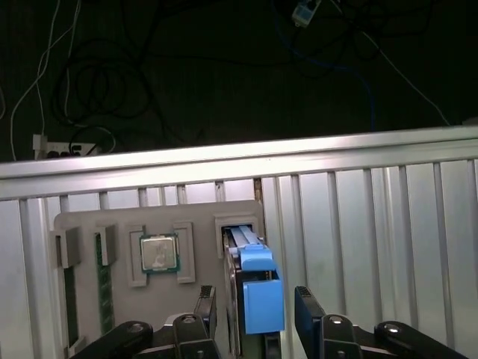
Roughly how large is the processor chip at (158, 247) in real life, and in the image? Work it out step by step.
Real size ≈ 3.6 cm
Edges: (158, 234), (160, 271)
Size in the image = sqrt((160 - 158)^2 + (271 - 234)^2) = 37 px
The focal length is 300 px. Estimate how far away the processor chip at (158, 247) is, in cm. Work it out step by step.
Distance from the camera = focal length * real size / size in the image = 300 * 3.6 / 37 = 29.2 cm
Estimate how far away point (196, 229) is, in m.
0.296
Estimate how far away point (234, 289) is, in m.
0.158
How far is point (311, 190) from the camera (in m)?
0.312
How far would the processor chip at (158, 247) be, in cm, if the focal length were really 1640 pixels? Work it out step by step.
Distance from the camera = focal length * real size / size in the image = 1640 * 3.6 / 37 = 159.6 cm
